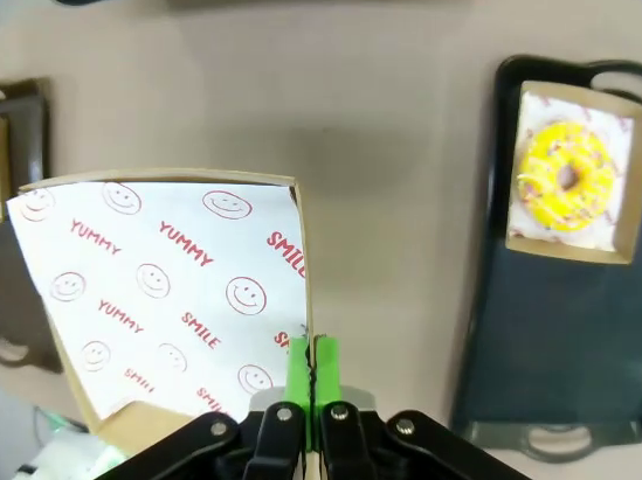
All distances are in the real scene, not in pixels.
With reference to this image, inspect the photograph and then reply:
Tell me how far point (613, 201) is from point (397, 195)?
20.3cm

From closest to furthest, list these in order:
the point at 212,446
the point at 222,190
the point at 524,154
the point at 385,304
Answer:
the point at 212,446, the point at 222,190, the point at 524,154, the point at 385,304

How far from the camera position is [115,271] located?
152mm

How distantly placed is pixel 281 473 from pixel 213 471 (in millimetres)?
22

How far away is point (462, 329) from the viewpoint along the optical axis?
39.8 centimetres

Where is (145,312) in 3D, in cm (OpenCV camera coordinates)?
(-7.1, 2.9, 16.0)

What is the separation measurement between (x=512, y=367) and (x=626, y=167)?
226mm

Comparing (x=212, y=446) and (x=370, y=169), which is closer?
(x=212, y=446)

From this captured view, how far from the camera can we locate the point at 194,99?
0.40 m

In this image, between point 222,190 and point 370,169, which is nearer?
point 222,190

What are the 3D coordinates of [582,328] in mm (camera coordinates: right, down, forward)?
(269, 89, 371)

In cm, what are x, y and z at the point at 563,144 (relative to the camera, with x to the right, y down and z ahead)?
(20.3, -8.1, 31.0)

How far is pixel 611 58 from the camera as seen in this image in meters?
0.32

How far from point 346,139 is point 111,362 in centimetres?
28.2

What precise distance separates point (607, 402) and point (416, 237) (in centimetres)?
30.3

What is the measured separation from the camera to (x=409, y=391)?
0.42 metres

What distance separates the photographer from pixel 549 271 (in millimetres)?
367

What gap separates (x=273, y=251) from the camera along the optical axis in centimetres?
14.4

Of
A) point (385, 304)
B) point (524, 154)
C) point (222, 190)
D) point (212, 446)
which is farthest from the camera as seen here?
point (385, 304)

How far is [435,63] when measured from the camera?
35.1 cm

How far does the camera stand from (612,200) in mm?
316

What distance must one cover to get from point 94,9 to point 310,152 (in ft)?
1.03

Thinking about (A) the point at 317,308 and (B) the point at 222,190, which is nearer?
(B) the point at 222,190
